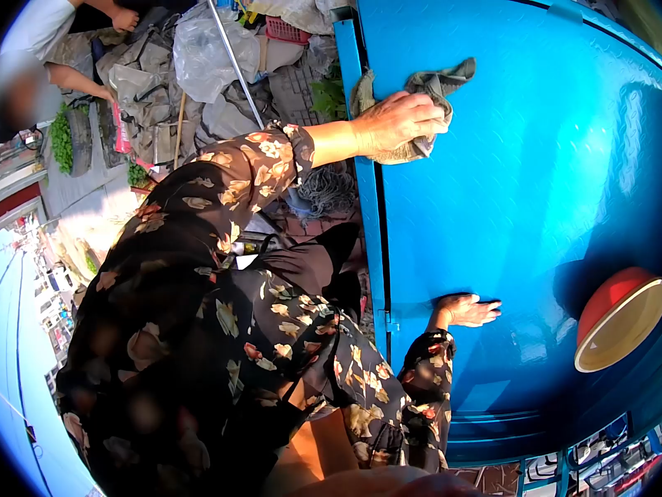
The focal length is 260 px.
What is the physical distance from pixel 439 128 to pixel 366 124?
0.386 ft

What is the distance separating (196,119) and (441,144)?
115.5 cm

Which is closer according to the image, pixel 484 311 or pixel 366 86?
pixel 366 86

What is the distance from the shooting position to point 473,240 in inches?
18.05

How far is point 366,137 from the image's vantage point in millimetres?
344

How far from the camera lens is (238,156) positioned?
0.26 m

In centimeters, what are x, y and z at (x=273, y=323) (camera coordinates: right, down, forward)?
(-5.9, 7.7, 25.0)

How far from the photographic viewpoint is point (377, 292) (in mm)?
648

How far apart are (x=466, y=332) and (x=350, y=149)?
22.41 inches

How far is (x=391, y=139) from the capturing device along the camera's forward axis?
34.1cm

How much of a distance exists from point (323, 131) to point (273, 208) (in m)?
1.01

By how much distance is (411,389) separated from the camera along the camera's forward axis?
354 millimetres

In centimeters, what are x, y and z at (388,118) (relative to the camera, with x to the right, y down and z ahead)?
(8.3, -18.8, 33.0)

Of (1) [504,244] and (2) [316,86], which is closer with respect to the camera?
(1) [504,244]

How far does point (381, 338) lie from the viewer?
0.76 m

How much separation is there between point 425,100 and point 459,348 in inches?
26.23

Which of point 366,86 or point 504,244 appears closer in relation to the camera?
point 366,86

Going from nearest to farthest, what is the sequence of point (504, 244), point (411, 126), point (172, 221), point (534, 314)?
point (172, 221), point (411, 126), point (504, 244), point (534, 314)

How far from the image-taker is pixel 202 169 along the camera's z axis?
0.760ft

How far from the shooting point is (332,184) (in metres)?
1.11

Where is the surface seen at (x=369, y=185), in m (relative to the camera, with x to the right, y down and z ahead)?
(0.076, -0.122, 0.486)

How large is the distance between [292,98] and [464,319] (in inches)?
37.76

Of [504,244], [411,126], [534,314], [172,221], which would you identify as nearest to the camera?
[172,221]
